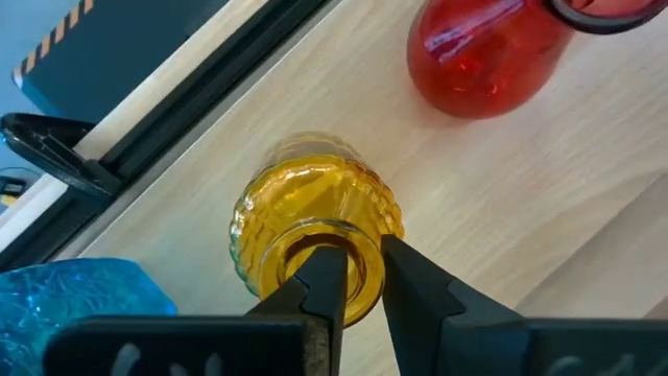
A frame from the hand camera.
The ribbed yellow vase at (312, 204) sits 0.105 meters from the camera.
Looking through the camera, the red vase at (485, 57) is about 0.135 meters away.
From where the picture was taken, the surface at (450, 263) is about 0.195 meters away.
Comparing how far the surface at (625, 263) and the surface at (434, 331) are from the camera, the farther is the surface at (625, 263).
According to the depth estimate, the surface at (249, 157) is 0.188 meters from the camera.
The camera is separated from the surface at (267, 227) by 0.106 meters.
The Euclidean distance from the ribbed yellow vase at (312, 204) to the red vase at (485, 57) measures 0.093 meters.
